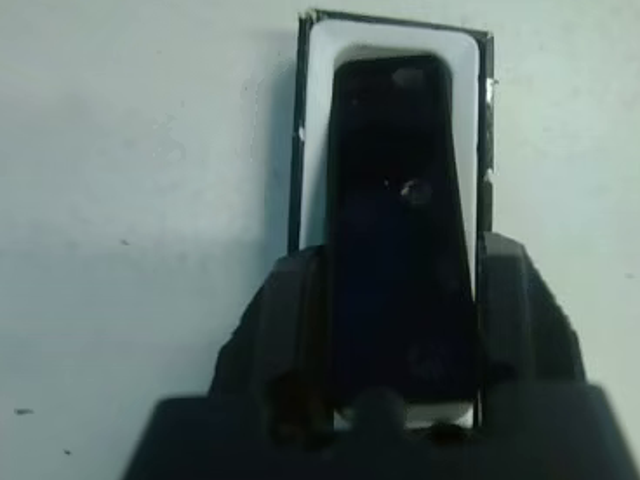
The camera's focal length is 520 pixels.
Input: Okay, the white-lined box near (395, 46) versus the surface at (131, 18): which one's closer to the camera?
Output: the white-lined box near (395, 46)
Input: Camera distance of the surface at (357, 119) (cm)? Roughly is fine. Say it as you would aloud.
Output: twelve centimetres
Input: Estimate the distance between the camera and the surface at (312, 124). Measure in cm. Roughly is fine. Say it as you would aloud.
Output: twelve centimetres
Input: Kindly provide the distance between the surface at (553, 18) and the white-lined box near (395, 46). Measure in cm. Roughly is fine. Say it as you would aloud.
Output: seven centimetres
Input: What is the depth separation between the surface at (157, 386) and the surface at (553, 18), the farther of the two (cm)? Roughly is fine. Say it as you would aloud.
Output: two centimetres
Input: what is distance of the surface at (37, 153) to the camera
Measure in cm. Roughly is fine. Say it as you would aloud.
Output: fourteen centimetres
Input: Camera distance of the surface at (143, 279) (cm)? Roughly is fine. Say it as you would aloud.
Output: fourteen centimetres
